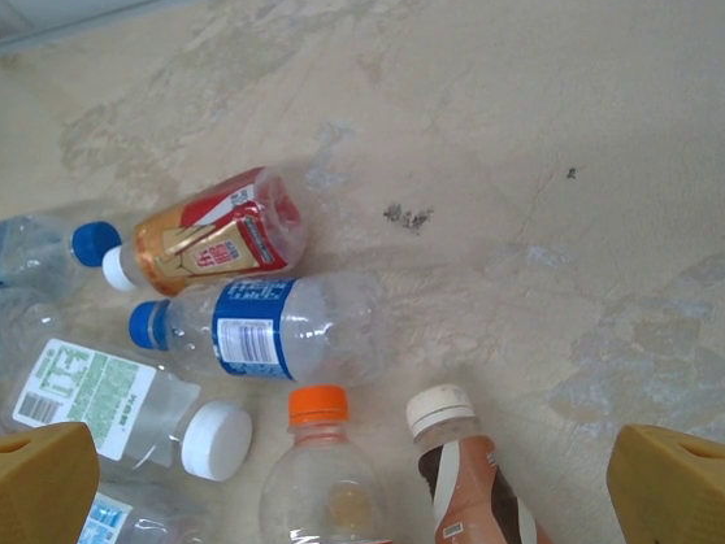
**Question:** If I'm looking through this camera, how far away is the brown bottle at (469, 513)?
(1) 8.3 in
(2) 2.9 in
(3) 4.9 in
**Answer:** 1

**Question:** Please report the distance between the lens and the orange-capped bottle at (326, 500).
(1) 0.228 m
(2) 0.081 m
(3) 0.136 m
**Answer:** 1

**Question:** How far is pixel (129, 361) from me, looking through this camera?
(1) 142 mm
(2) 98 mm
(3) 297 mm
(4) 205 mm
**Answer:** 3

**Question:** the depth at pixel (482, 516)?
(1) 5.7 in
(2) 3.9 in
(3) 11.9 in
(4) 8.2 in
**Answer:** 4

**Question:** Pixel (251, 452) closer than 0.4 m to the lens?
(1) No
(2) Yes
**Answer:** 2

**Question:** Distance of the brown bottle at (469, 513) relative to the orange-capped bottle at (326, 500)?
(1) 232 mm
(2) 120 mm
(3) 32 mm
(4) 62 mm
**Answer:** 4

